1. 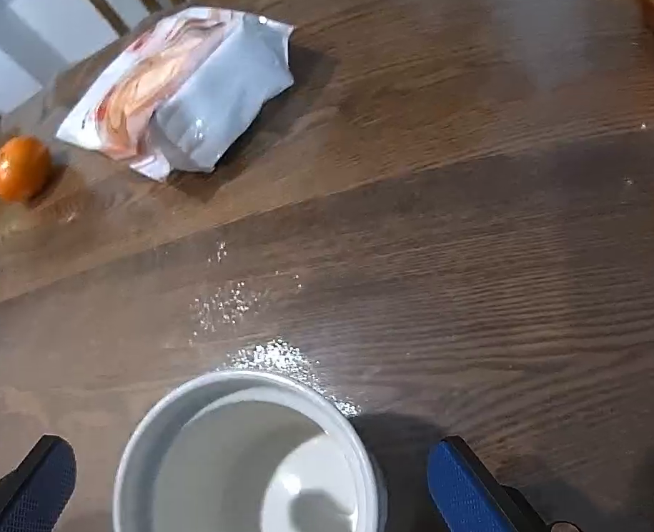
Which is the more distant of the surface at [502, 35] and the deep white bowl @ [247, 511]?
The surface at [502, 35].
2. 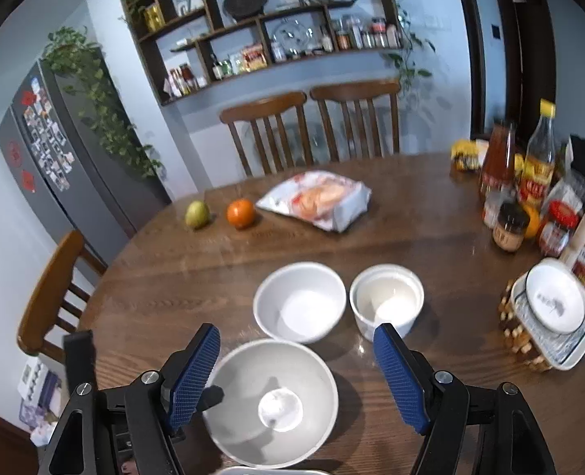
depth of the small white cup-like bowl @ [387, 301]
0.302 m.
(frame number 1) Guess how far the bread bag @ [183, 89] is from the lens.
0.205 m.
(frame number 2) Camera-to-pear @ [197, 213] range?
0.541 m.
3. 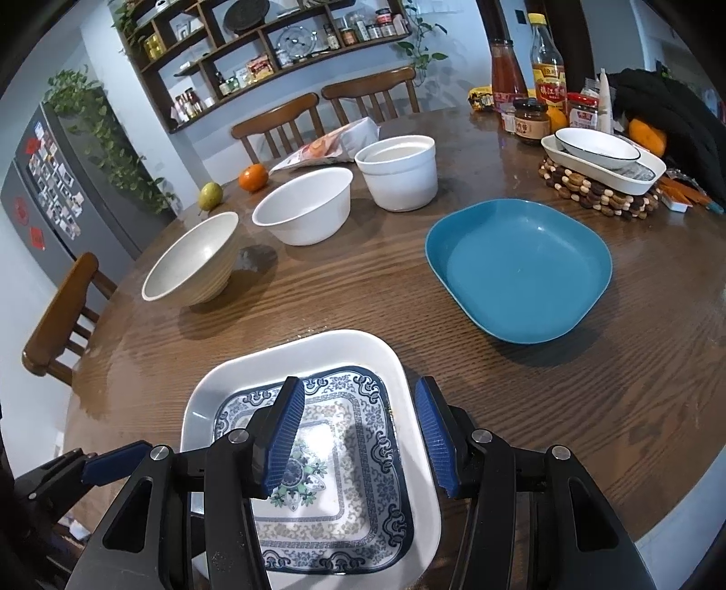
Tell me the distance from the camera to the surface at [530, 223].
0.193 m.
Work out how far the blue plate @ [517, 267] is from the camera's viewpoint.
0.180 m.
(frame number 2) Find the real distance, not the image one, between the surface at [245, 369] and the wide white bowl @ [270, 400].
0.049 m.
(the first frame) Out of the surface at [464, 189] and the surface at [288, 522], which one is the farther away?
The surface at [464, 189].
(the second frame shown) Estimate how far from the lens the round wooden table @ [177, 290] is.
0.429 m.
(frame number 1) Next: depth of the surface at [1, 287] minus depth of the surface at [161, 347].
0.079 m.
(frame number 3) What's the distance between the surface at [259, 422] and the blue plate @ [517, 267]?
0.190 m.
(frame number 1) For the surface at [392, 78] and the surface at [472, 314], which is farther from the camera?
The surface at [392, 78].
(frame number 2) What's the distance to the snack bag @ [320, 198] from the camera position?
0.433 m.
